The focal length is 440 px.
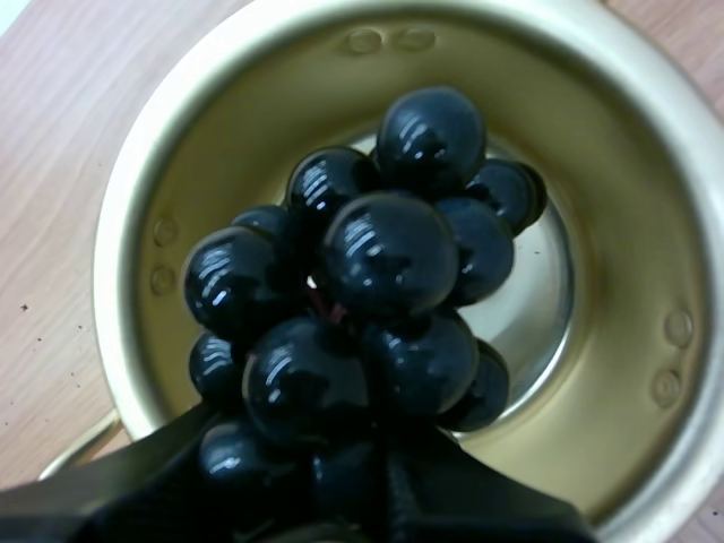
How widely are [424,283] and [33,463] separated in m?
0.252

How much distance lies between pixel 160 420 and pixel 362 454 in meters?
0.072

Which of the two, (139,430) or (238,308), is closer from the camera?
(238,308)

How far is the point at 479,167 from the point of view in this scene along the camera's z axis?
0.094m

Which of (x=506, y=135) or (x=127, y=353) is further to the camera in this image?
(x=506, y=135)

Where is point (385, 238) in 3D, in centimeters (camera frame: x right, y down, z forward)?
(0.3, -0.6, 7.3)

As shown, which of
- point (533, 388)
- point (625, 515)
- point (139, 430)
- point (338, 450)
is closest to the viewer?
point (338, 450)

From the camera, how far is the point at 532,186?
98mm

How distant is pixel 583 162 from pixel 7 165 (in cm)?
25.0

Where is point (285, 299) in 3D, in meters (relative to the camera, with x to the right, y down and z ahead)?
(-0.015, 0.004, 0.084)

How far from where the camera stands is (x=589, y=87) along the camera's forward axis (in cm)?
10.3

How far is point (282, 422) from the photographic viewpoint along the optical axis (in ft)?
0.238

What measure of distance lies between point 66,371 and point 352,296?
0.671 feet

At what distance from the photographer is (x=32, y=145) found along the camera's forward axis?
0.672ft

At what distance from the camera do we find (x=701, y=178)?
0.297ft

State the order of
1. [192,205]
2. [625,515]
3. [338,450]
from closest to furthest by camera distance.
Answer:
[338,450] < [625,515] < [192,205]

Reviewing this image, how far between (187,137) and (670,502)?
0.153 meters

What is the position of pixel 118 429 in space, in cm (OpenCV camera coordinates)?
(-11.9, 7.4, 20.9)

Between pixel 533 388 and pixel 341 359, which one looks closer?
pixel 341 359

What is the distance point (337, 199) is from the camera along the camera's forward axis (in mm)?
92

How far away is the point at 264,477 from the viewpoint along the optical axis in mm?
74

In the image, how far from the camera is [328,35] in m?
0.116

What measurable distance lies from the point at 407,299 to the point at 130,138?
9.8 centimetres
